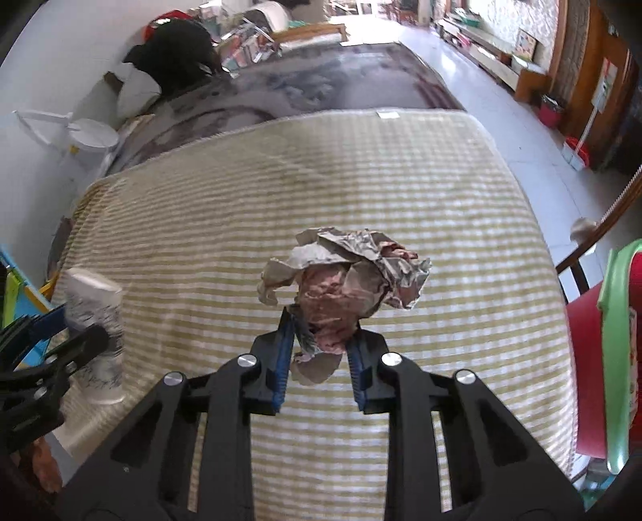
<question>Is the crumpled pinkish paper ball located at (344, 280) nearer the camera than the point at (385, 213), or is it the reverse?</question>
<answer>The crumpled pinkish paper ball located at (344, 280)</answer>
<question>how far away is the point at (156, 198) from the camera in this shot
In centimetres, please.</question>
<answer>Approx. 27.4 cm</answer>
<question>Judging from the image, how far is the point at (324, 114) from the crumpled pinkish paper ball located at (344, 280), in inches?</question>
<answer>Approx. 10.3 in</answer>
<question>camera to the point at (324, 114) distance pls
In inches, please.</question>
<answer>Approx. 11.1 in</answer>
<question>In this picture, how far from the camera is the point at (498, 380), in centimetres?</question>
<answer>Approx. 12.1 cm</answer>
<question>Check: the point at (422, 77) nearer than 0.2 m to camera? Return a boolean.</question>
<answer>False</answer>
